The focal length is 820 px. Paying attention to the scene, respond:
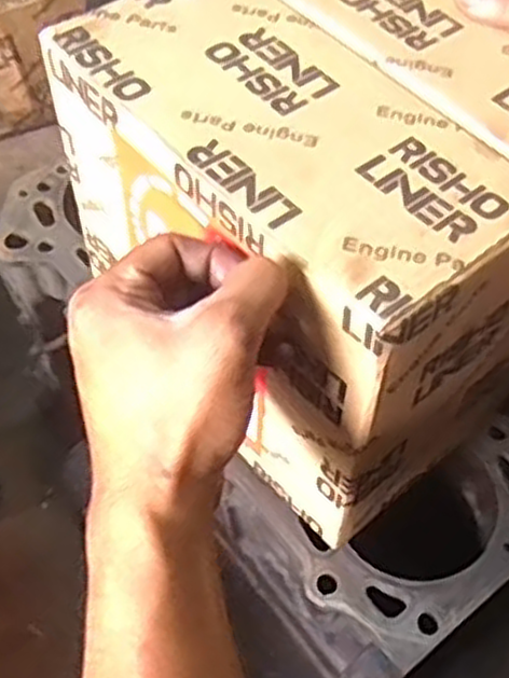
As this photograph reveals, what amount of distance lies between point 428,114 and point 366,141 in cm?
3.5

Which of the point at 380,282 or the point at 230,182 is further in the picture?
the point at 230,182

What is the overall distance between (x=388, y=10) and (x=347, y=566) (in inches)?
12.02

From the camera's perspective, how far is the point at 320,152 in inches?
14.02

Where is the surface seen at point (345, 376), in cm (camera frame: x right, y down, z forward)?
(3.9, 1.6, 34.4)

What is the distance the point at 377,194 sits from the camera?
0.34 m

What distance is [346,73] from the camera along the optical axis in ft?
1.28

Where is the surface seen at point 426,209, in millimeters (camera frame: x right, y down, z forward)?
(72, -54, 336)

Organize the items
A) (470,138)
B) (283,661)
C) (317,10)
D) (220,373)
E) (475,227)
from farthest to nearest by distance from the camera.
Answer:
(283,661) > (317,10) > (470,138) > (475,227) > (220,373)

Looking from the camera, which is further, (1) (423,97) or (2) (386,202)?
(1) (423,97)

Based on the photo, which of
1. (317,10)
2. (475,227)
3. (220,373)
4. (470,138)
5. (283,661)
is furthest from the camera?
(283,661)

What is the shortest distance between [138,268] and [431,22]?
21.1cm

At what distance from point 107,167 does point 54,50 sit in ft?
0.19

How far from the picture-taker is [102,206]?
0.45 metres

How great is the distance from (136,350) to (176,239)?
6.1 centimetres

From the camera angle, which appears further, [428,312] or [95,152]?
[95,152]

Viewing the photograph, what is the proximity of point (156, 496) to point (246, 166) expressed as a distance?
145mm

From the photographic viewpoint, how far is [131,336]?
0.30 metres

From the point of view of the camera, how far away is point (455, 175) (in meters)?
0.35

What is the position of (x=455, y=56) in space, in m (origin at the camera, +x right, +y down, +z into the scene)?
(0.099, -0.139, 0.396)

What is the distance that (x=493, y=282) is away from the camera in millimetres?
342

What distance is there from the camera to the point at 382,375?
1.057 ft

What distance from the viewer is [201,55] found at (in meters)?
0.39
